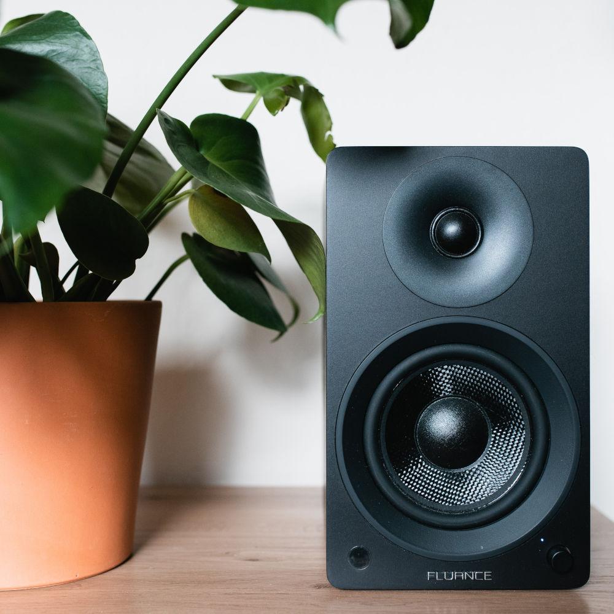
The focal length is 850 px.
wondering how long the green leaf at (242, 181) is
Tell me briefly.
The physical length of the green leaf at (242, 181) comes to roughly 16.1 cm.
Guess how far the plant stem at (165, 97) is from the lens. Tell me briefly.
The distance between the lens and the plant stem at (165, 97) is 54.7 cm.
